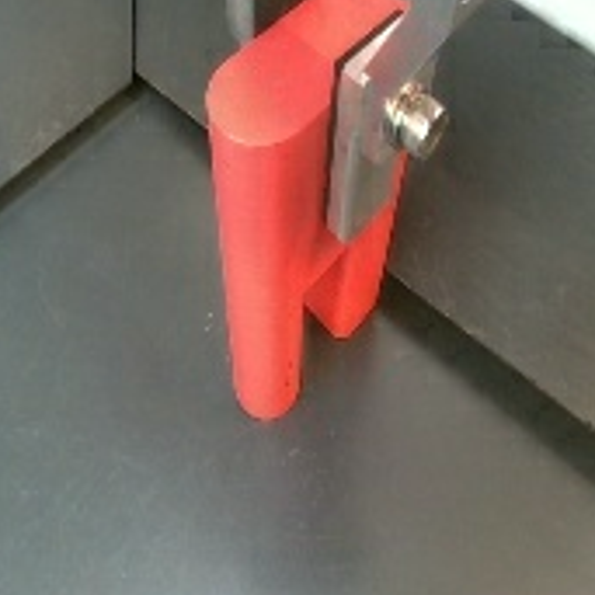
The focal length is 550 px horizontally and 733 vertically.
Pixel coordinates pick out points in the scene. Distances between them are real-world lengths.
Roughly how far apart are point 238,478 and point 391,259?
8.3cm

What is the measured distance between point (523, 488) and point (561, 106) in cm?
9.5

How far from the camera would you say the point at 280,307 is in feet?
0.523

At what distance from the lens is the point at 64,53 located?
255 mm

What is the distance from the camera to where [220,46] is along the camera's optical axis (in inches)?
9.83

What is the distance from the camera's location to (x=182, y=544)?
0.174 m

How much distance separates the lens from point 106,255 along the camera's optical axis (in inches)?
9.11

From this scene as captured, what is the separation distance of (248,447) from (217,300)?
5.0 cm

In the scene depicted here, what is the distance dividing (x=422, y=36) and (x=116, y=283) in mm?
156

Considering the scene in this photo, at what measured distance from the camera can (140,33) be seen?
27.4 centimetres

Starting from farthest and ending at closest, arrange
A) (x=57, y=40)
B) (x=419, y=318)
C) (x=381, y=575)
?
(x=57, y=40), (x=419, y=318), (x=381, y=575)

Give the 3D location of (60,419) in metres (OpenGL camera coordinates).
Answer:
(-0.086, -0.033, -0.196)

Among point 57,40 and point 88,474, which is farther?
point 57,40

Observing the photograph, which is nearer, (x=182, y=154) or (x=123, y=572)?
(x=123, y=572)

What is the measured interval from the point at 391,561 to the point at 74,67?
218 mm

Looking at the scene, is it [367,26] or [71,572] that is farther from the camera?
[71,572]

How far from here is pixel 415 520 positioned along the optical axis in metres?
0.176

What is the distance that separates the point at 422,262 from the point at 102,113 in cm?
17.1

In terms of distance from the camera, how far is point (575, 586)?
0.543 ft

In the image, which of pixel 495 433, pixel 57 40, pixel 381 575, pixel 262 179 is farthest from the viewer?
pixel 57 40

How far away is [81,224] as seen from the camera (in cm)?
24.1

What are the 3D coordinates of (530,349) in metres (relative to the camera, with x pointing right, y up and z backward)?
(0.078, -0.013, -0.184)

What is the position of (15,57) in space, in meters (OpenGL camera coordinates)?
(-0.131, 0.083, -0.244)
